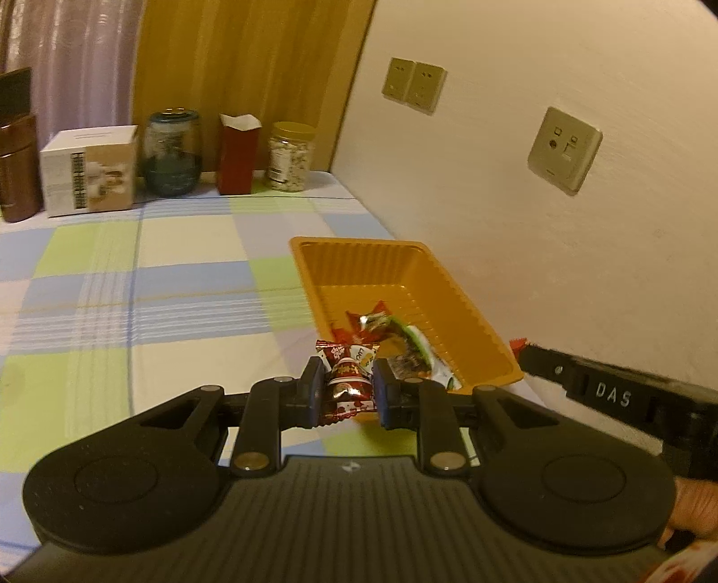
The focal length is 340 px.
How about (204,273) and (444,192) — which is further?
(444,192)

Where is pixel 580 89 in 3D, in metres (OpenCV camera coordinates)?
(0.280, -0.236, 0.283)

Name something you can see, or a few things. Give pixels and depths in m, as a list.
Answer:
- dark red wrapped candy (347, 380): 0.136 m

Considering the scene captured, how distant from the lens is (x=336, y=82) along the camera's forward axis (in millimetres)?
690

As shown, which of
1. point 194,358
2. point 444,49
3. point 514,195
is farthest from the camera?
point 444,49

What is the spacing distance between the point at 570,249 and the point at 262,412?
0.40 m

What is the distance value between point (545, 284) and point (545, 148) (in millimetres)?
174

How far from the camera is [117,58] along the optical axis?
2.903ft

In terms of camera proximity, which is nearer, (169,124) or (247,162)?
(169,124)

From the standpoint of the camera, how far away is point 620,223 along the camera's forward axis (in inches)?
10.96

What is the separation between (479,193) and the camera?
0.46m

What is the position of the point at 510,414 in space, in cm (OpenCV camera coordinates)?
(4.5, 3.6, 8.1)

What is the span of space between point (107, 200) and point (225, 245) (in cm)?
25.9

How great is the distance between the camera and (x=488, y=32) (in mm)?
373

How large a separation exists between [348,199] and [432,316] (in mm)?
380

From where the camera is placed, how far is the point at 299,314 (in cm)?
41.9

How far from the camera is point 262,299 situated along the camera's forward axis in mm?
425

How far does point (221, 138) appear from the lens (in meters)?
0.57
